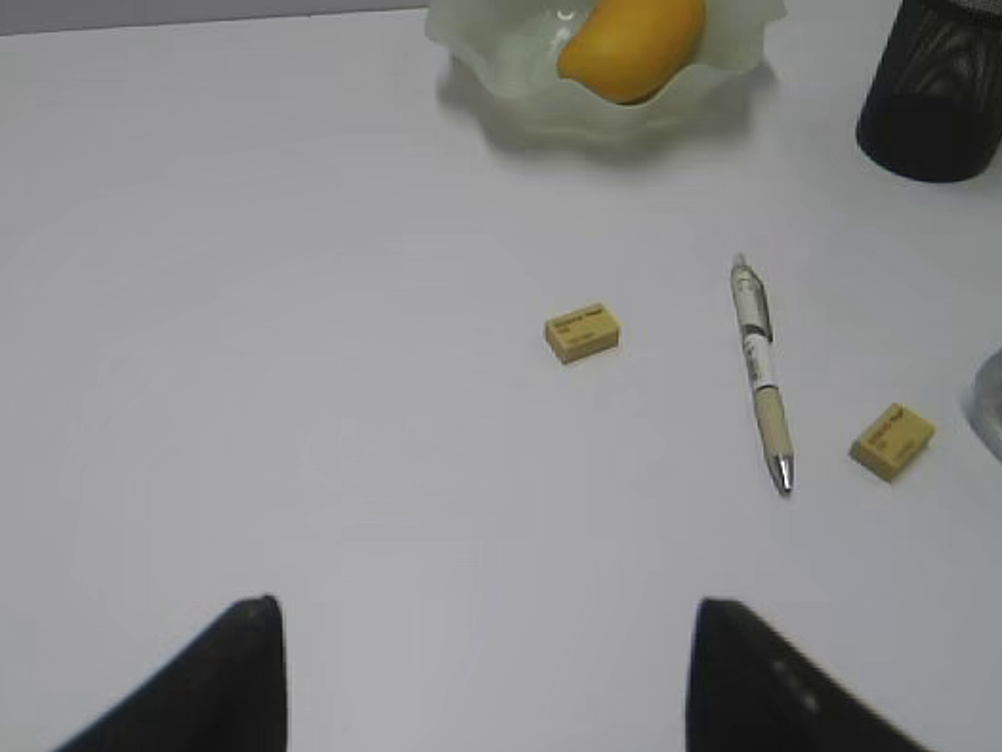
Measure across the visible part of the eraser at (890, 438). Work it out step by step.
Actual size ~ 2.1 cm
Endpoints: (874, 423), (911, 459)
Size in pixels = sqrt((911 - 874)**2 + (459 - 423)**2) = 52 px
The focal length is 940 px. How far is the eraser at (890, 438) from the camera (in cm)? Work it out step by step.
Depth = focal length * actual size / size in pixels = 940 * 2.1 / 52 = 38.0 cm
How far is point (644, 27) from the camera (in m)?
0.55
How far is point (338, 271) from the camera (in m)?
0.50
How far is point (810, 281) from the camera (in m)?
0.49
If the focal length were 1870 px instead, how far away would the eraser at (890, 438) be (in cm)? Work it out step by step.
Depth = focal length * actual size / size in pixels = 1870 * 2.1 / 52 = 75.5 cm
